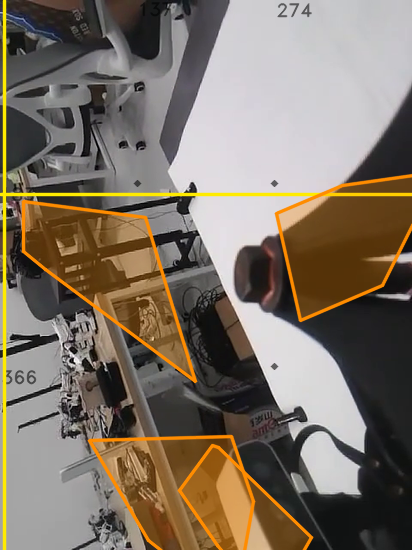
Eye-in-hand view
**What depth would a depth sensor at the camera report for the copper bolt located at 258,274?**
11 cm.

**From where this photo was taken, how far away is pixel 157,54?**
153 cm.

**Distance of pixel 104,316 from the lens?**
173 cm.

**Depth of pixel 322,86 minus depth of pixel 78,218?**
-171 cm.

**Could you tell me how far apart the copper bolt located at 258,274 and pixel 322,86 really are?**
39 cm.

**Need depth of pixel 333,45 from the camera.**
41 cm.

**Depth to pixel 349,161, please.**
42 cm.

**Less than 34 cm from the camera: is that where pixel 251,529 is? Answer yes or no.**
Yes.

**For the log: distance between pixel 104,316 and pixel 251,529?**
162 cm.

